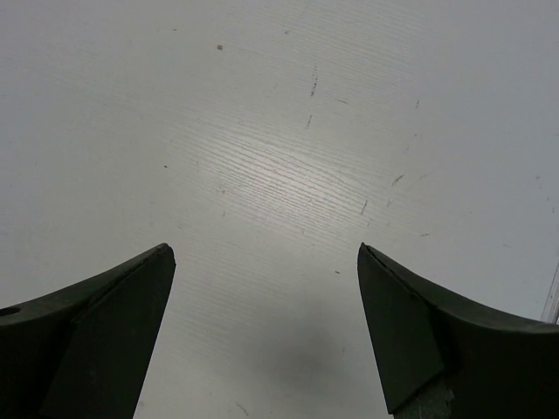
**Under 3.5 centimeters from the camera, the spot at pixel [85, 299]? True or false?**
false

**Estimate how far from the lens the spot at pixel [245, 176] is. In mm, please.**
353 millimeters

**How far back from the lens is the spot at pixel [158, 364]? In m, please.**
0.342 meters

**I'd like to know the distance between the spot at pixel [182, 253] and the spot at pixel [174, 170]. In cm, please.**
8.7 centimeters

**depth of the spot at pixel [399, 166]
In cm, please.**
34.1 centimeters

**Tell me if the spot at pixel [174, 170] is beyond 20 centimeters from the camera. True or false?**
true

